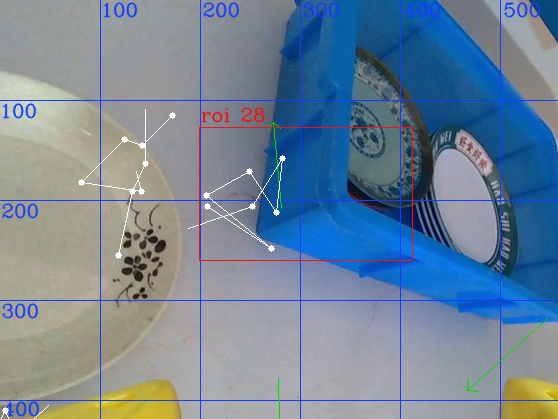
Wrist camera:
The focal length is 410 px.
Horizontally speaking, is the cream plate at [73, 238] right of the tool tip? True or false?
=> False.
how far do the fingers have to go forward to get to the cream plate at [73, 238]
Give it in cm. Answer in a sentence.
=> The along-axis distance from the fingertips to the cream plate at [73, 238] works out to 12 centimetres.
